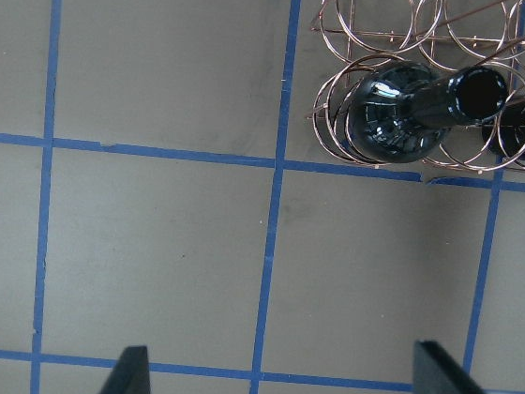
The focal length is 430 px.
Planning a pinch grasp on the bottle at pixel <405, 108>: how wide is it? Give it in inches. 2.3
